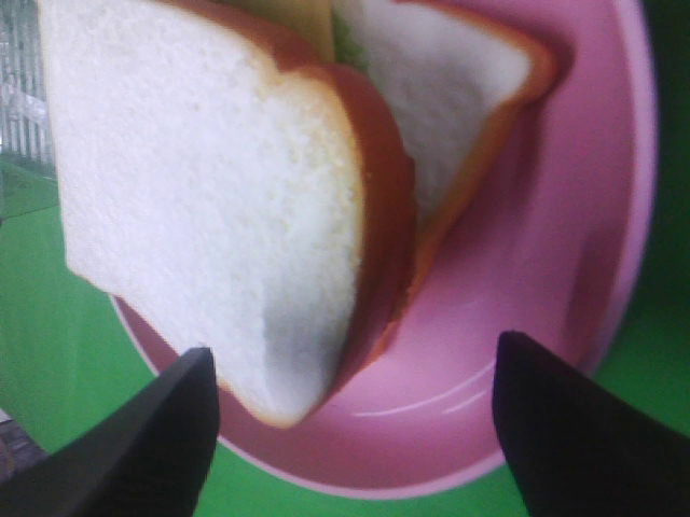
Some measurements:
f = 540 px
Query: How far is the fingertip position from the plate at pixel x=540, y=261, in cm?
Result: 6.4
